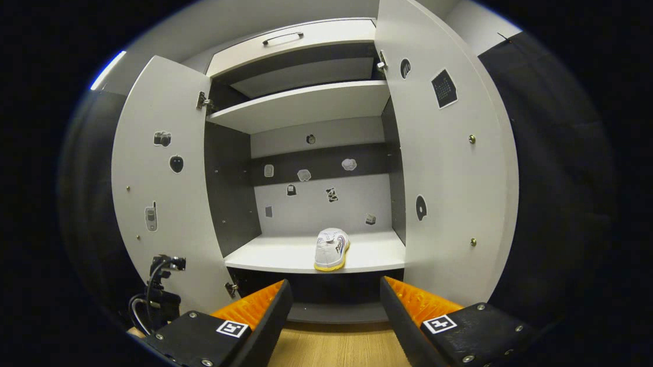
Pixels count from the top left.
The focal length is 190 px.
Q1. Who's farther from the camera here, the spot at pixel x=294, y=70 or the spot at pixel x=422, y=231?
A1. the spot at pixel x=294, y=70

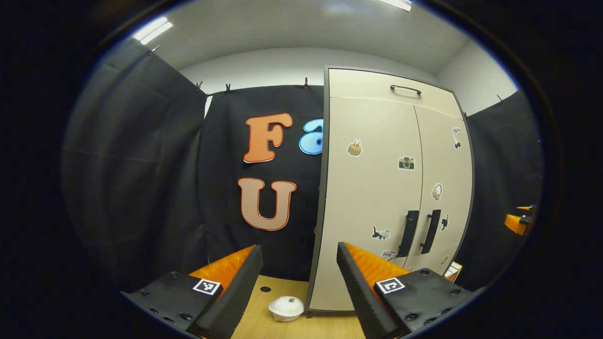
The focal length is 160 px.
Q2. Who's farther from the camera here, the spot at pixel x=264, y=65 or the spot at pixel x=190, y=96?
A2. the spot at pixel x=264, y=65

